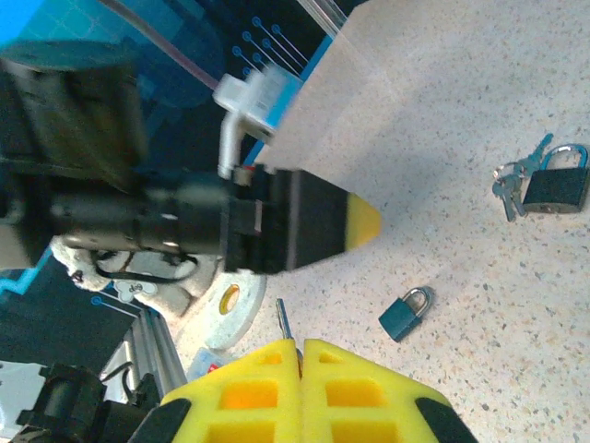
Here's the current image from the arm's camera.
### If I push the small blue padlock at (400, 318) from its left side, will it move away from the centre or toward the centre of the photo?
Away from the centre.

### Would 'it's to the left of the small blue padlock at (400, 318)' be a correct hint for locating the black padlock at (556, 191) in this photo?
No.

